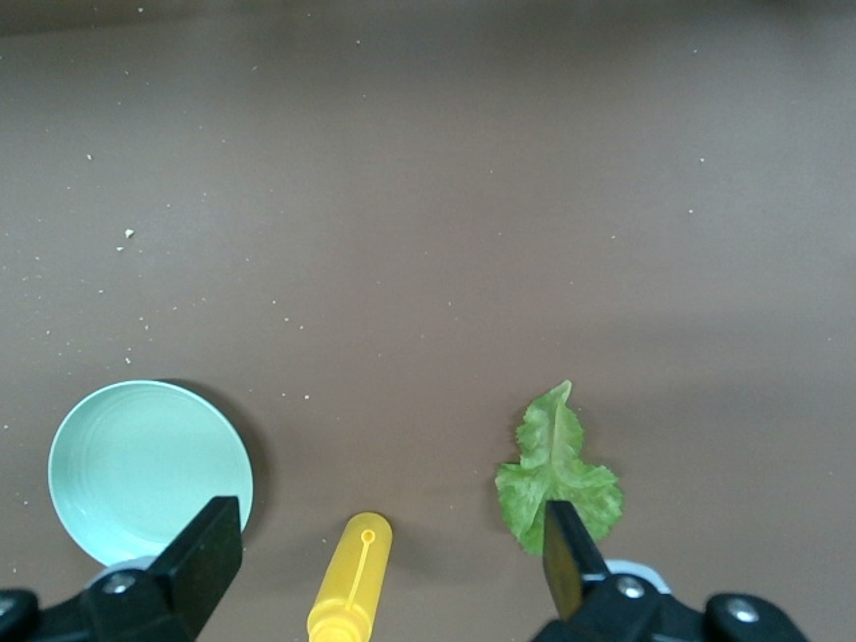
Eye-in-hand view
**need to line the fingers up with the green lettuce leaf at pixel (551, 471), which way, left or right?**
right

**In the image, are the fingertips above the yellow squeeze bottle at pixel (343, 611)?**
yes

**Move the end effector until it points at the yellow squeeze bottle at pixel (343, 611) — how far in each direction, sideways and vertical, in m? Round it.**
0.05 to the left and 0.17 down

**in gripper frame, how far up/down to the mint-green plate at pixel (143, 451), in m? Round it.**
0.10 down

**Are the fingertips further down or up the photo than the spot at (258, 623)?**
up

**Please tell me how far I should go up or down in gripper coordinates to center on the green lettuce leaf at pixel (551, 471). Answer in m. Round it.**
0.12 down

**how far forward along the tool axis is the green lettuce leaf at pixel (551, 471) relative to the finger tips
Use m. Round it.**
0.31

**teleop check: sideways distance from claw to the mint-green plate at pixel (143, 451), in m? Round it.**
0.27 to the left

